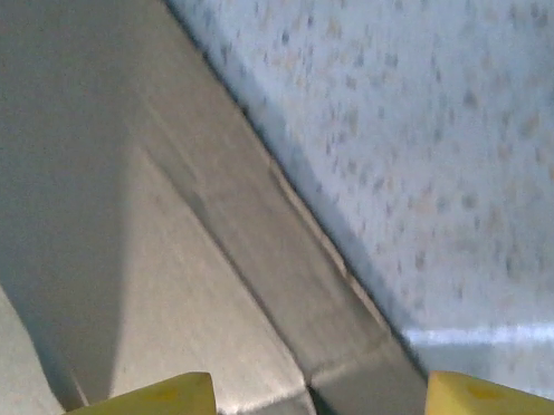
<question>how far is the cardboard at 153,250 in front of gripper along the direction its pointing
Use cm.</question>
<answer>8.6 centimetres</answer>
<question>How far left or right should I steer the arm to line up with the cardboard at 153,250 (cm)?</question>
<answer>left: 6.6 centimetres</answer>
